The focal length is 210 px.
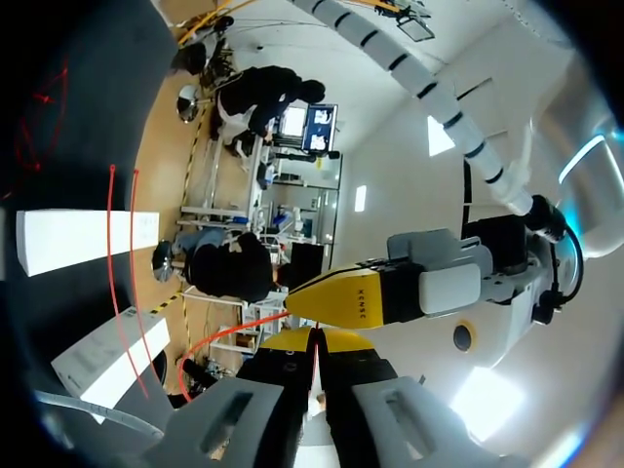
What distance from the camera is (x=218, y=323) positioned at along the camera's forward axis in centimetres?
290.9

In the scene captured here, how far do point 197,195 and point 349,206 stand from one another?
424.8 cm

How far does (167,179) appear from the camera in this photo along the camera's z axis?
133.9cm

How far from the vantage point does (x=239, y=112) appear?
4.321ft

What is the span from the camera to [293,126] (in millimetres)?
2100

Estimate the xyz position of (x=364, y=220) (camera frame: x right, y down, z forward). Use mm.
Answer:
(1009, -383, 4358)

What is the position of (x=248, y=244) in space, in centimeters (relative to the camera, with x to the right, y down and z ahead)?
(-54.3, 4.4, 154.9)

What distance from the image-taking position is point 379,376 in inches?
2.14

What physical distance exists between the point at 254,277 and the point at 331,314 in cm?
145.3

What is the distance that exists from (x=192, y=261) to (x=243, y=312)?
3.334 meters

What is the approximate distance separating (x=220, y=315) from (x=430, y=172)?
3773 millimetres

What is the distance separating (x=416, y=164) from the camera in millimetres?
2422

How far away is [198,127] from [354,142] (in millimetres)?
4188

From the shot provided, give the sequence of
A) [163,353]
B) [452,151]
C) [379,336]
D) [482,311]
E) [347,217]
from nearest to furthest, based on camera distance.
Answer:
1. [163,353]
2. [482,311]
3. [452,151]
4. [379,336]
5. [347,217]

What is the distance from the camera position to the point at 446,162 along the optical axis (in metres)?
1.817

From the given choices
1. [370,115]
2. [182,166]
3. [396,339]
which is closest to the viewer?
[182,166]

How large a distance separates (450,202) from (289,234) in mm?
2343

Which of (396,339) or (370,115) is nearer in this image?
(396,339)

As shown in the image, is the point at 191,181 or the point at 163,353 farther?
the point at 191,181

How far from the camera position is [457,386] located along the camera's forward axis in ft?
3.848

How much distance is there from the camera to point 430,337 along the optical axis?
70.72 inches

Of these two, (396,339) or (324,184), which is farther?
(324,184)

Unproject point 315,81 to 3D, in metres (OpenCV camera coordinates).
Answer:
(-0.015, -1.194, 1.229)
